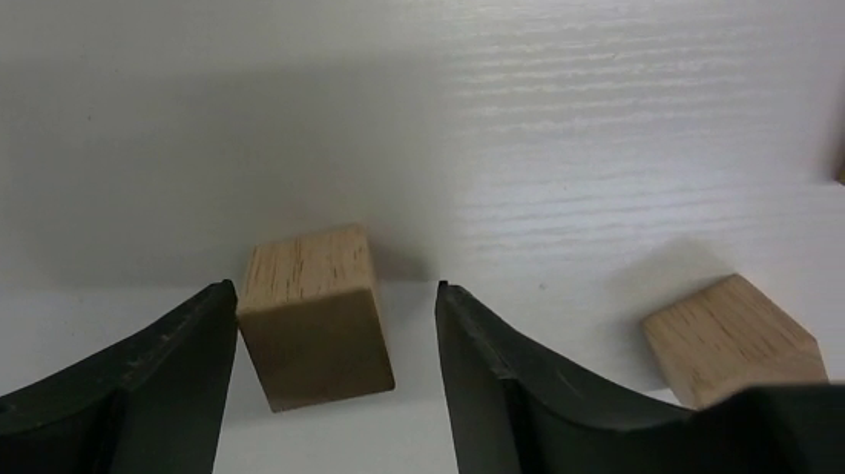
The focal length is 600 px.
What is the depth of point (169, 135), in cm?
14.1
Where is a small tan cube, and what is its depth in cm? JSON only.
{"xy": [309, 307], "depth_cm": 12.8}
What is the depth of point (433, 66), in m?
0.136
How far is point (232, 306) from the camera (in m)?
0.147
